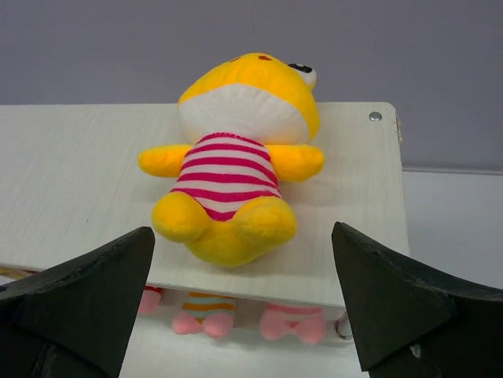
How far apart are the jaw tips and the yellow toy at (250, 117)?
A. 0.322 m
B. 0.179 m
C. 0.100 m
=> C
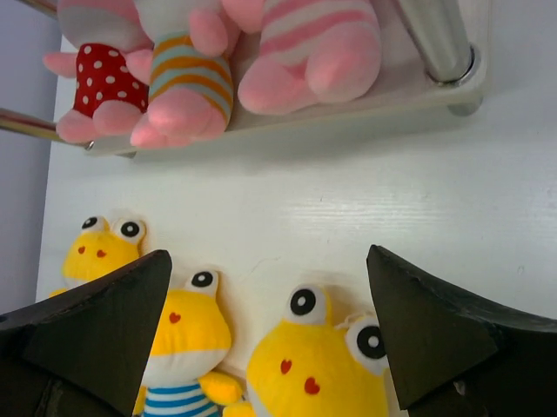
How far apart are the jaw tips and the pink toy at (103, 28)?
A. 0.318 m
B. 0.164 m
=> A
